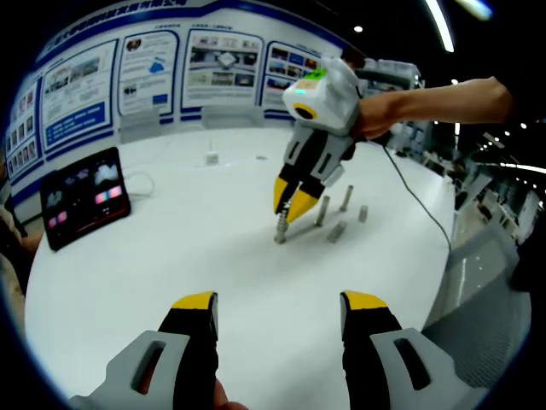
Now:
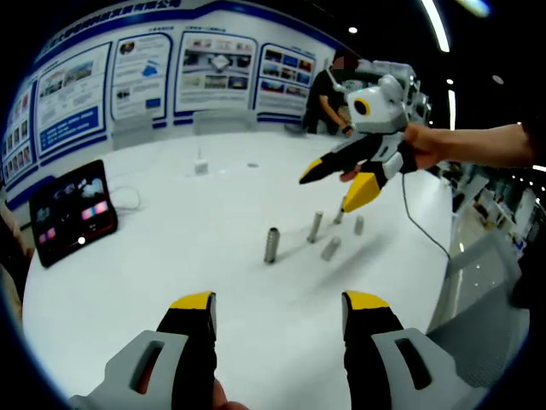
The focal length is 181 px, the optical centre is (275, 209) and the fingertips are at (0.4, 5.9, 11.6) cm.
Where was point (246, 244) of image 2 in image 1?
[252, 231]
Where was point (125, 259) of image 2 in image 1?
[138, 241]
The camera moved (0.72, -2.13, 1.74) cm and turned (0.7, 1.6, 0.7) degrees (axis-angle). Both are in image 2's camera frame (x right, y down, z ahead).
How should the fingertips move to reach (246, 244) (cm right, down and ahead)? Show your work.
Match in image 1: (252, 231)
Lens distortion: too large to triangulate
Estimated depth ≈ 27.3 cm
Right of the camera ≈ -4.6 cm
Down from the camera ≈ 5.4 cm
Offset = (right, down, depth) − fingertips = (-4.6, 5.4, 27.3) − (0.4, 5.9, 11.6) = (-5.0, -0.5, 15.7) cm
If I closed now, would that point be between the fingertips? no
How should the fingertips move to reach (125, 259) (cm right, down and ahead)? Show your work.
Match in image 1: (138, 241)
Lens distortion: too large to triangulate
Estimated depth ≈ 19.7 cm
Right of the camera ≈ -22.8 cm
Down from the camera ≈ 7.6 cm
Offset = (right, down, depth) − fingertips = (-22.8, 7.6, 19.7) − (0.4, 5.9, 11.6) = (-23.2, 1.7, 8.1) cm
If I closed now, would that point be between the fingertips? no
